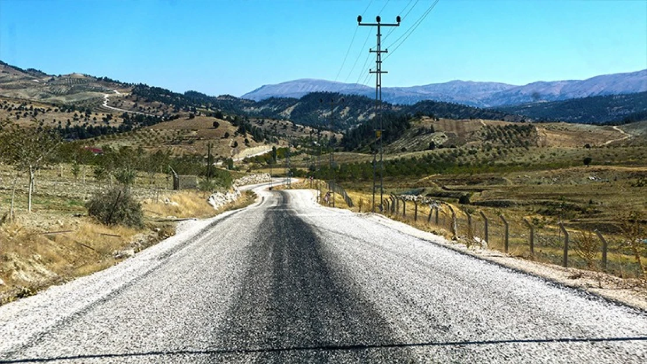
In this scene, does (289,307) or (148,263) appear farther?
(148,263)

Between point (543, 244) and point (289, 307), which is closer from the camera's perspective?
point (289, 307)

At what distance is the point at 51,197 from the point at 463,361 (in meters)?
33.0

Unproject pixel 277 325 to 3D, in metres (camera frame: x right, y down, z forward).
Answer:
(-0.69, 2.16, 7.44)

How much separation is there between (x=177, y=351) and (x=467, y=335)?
3949 mm

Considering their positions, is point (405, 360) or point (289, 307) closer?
point (405, 360)

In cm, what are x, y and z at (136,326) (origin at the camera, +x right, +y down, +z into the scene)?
(-284, 219, 750)

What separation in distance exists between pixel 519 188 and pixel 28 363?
3047 inches

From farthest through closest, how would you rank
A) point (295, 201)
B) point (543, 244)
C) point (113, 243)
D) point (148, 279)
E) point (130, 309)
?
1. point (295, 201)
2. point (543, 244)
3. point (113, 243)
4. point (148, 279)
5. point (130, 309)

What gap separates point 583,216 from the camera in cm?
4925

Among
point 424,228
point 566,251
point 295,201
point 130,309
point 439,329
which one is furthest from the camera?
point 295,201

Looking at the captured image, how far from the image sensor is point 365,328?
7.25m

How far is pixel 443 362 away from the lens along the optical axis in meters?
5.92

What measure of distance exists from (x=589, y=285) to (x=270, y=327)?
6.93m

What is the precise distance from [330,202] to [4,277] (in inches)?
1878

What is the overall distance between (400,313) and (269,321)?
6.97 feet

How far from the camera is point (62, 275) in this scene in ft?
38.7

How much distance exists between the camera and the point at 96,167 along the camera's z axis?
58031 millimetres

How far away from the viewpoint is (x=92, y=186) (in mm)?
49125

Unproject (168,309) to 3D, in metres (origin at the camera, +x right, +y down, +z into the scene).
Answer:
(-2.66, 2.18, 8.45)

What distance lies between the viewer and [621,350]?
6.26 m

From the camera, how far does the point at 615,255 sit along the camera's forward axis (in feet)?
85.6

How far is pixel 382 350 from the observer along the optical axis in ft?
20.7
